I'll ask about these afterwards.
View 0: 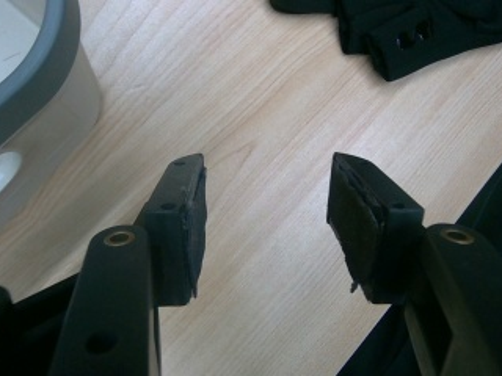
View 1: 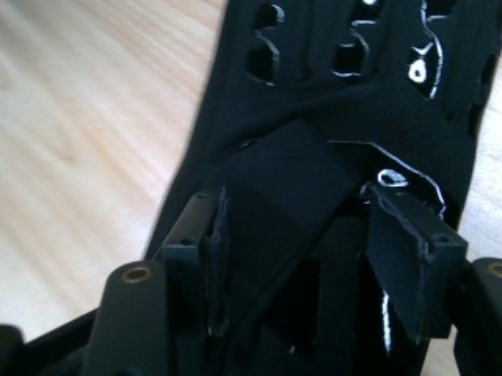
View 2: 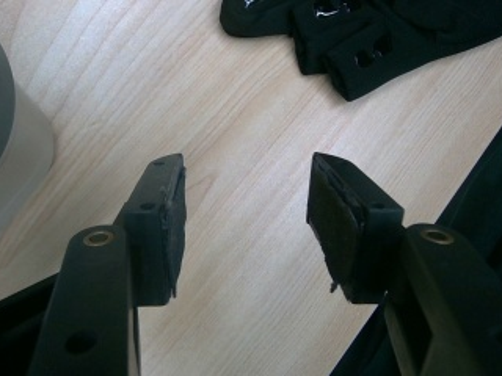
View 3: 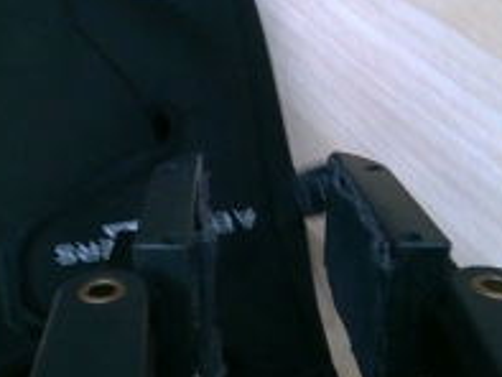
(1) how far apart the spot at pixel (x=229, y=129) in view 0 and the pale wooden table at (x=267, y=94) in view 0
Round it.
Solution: It comes to 1in.
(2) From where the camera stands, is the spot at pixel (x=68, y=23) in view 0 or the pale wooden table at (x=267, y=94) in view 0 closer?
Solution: The spot at pixel (x=68, y=23) in view 0 is the nearer one.
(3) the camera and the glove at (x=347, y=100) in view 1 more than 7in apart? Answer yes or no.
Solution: No.
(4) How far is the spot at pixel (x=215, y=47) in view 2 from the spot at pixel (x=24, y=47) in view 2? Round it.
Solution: approx 4in
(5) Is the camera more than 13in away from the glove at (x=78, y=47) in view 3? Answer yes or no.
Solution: No.
